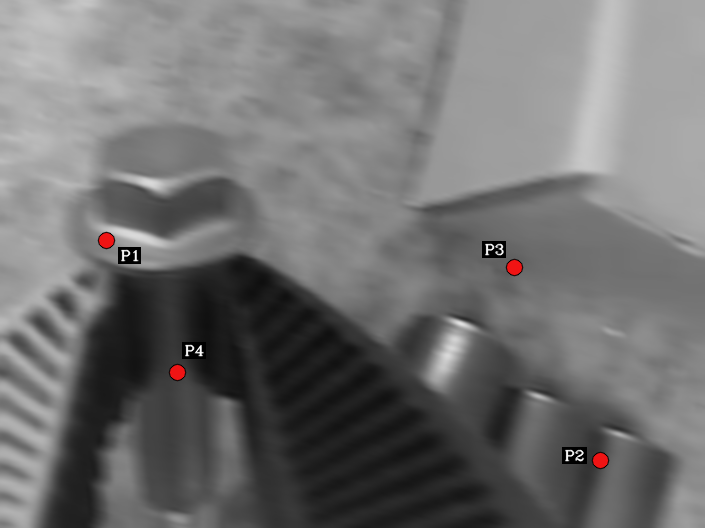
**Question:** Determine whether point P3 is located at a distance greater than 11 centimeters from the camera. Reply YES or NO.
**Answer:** YES

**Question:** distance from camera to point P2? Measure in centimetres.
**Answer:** 20.2

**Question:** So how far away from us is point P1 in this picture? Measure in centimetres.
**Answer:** 11.3

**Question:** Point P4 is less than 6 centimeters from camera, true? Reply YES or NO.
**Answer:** NO

